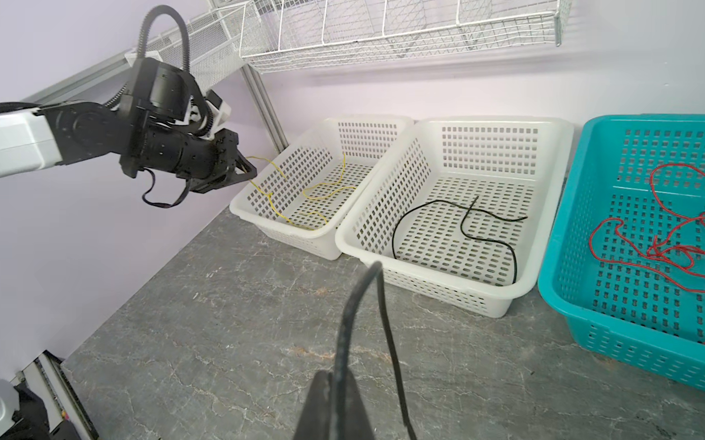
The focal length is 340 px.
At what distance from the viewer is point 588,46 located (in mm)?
516

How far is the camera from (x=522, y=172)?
2.049 feet

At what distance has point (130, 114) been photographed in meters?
0.381

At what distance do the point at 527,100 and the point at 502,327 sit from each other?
37.6cm

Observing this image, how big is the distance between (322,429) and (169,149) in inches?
17.44

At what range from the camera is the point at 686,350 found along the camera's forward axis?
0.301 metres

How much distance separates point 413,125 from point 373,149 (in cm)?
13.5

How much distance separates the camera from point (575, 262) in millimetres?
447

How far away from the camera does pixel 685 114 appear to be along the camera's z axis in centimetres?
48.8

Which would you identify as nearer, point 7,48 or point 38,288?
point 7,48

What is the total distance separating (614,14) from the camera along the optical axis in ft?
1.568

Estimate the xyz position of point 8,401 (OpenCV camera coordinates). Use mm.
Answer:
(-397, 195, 383)

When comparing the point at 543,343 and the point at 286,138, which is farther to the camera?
the point at 286,138

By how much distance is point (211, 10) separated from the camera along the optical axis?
784mm

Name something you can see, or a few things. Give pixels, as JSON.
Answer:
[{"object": "black strand", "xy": [346, 318]}]

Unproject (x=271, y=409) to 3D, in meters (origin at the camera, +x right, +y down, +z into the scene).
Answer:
(-0.110, 0.237, 0.470)

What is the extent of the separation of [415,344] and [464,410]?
91 millimetres

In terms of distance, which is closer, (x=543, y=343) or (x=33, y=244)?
(x=543, y=343)
